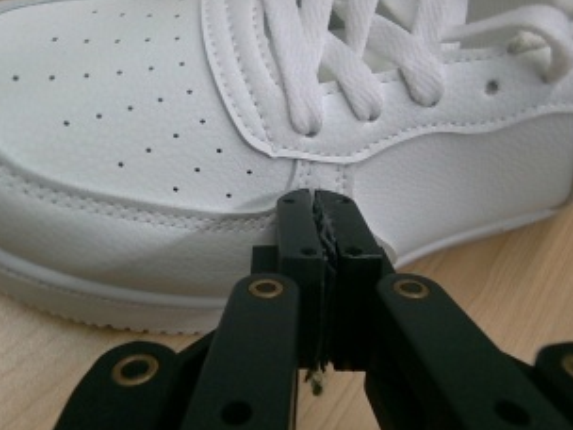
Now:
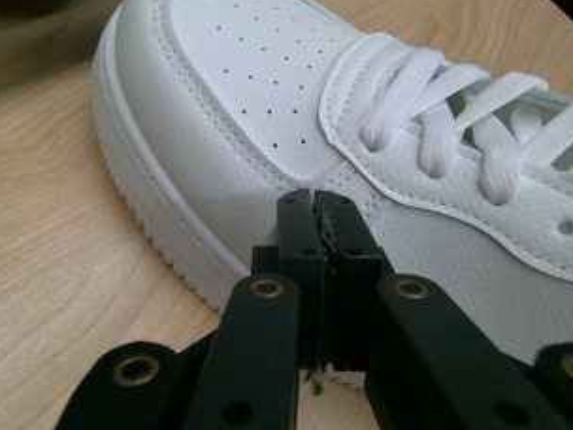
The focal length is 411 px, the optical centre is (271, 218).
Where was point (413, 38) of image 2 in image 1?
out of view
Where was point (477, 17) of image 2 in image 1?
out of view
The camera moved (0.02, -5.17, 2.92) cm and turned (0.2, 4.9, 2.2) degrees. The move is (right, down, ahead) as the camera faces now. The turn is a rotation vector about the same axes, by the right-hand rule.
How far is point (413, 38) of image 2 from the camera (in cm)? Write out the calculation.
Same point in image 1: out of view, so can't triangulate
Depth by eye: about 26.9 cm
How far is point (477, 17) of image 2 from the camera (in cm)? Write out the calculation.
Same point in image 1: out of view, so can't triangulate
Depth by eye: about 32.0 cm
